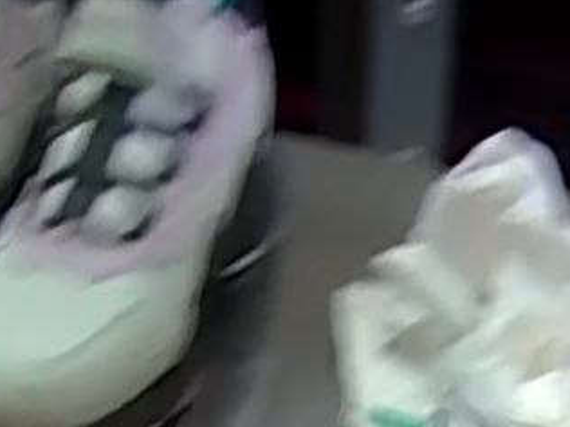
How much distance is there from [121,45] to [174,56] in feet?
0.060

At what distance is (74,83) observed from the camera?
43.4 centimetres

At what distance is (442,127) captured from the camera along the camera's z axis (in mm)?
1879

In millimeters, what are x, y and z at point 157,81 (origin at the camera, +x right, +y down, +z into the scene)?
(-44, -46, 426)

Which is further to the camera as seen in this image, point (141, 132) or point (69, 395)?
point (141, 132)

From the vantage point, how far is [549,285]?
40.9 centimetres

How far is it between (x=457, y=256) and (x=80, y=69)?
148mm

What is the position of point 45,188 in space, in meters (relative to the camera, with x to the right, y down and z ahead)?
(-0.084, -0.009, 0.428)

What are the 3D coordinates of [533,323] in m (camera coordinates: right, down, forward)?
(0.082, 0.037, 0.413)

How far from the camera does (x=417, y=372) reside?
42.5cm

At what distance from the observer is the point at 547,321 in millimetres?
414

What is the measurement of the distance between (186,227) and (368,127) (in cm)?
147.4

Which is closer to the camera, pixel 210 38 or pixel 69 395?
pixel 69 395

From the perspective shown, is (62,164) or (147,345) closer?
(147,345)

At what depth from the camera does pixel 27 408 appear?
14.93 inches

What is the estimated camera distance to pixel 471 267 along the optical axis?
1.385 feet

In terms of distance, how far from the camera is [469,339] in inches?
16.18

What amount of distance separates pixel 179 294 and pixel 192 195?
3.8cm

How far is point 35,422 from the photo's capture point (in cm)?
38.1

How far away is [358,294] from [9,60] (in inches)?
6.37

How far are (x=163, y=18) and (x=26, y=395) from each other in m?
0.133
